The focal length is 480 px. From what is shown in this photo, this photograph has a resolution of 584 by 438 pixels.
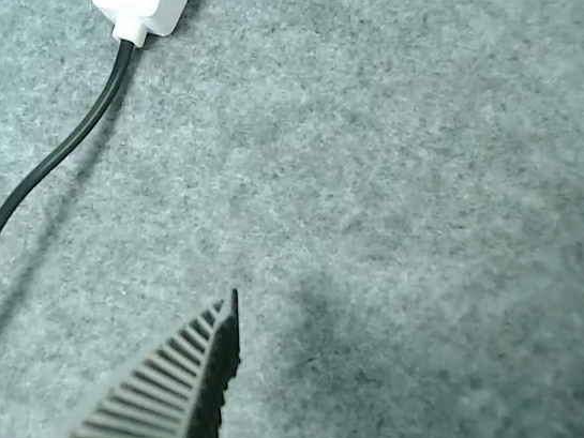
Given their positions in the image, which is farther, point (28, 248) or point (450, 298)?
point (28, 248)

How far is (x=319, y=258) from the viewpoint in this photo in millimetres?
156

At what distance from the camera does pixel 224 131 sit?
174 millimetres

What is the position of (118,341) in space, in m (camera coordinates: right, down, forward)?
(-0.057, 0.040, 0.158)

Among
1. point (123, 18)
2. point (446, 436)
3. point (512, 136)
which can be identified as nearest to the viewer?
point (446, 436)

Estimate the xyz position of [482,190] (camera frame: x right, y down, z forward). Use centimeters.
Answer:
(6.1, -0.9, 15.5)

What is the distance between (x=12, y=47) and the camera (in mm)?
198

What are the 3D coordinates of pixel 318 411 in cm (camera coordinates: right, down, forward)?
(0.8, 5.7, 14.3)

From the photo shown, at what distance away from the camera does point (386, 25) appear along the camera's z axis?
0.176 metres

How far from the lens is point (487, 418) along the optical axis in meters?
0.136

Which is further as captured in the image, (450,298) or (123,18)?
(123,18)

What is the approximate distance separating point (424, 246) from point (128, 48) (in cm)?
13.1

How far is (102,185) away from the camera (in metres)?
0.175

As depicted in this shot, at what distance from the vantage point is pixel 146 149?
17.7 cm

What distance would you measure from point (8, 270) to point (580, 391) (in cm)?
18.7

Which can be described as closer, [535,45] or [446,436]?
[446,436]

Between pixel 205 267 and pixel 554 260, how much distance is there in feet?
0.357

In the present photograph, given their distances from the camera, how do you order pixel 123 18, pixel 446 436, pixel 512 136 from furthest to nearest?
pixel 123 18 → pixel 512 136 → pixel 446 436

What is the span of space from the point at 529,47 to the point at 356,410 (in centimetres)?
13.2

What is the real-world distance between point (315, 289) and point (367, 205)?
3.2cm

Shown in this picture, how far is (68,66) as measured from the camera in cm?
19.2

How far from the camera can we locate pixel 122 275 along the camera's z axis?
0.164 m
